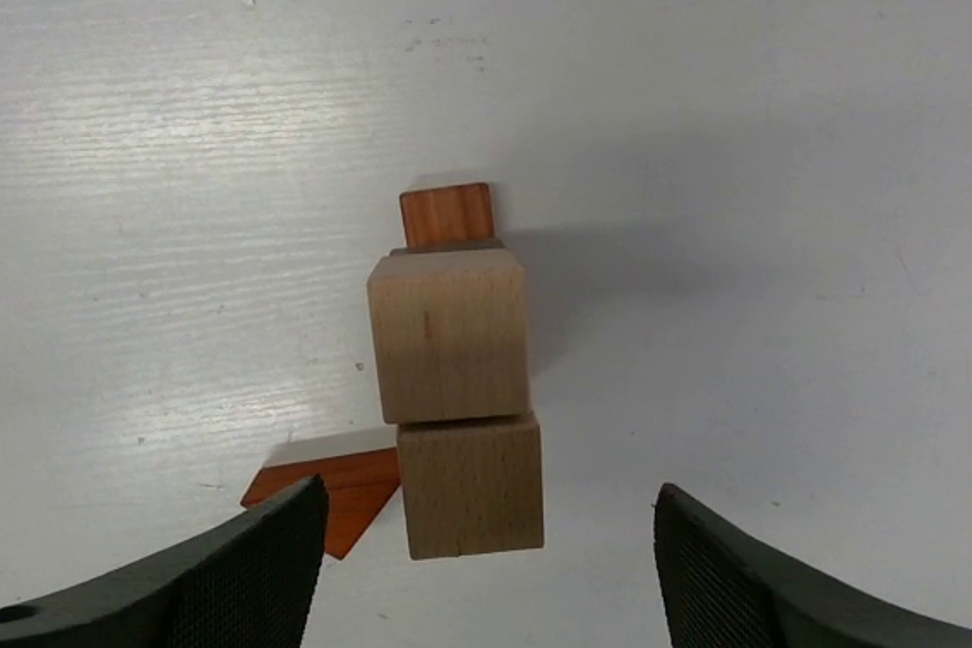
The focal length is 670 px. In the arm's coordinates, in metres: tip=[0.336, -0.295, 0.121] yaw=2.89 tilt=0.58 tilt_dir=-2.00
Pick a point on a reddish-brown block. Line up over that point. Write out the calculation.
Reddish-brown block: at (446, 216)
Where the gripper would land: (486, 488)
Error right in the image ≈ -0.007 m
Error up in the image ≈ 0.054 m
Image right, in the arm's axes = (cos(yaw), sin(yaw)) = (cos(2.89), sin(2.89)) = (-0.969, 0.249)
Image up, in the arm's axes = (-sin(yaw), cos(yaw)) = (-0.249, -0.969)
Move = error right × image right + error up × image up = -0.007 × (-0.969, 0.249) + 0.054 × (-0.249, -0.969) = (-0.007, -0.054) m
Target = tip + move = (0.336, -0.295) + (-0.007, -0.054) = (0.329, -0.349) m
Distance to move = √((-0.007)² + (-0.054)²) = 0.054 m
Lined up already (within 0.02 m)? 0.054 ≥ 0.02, so no
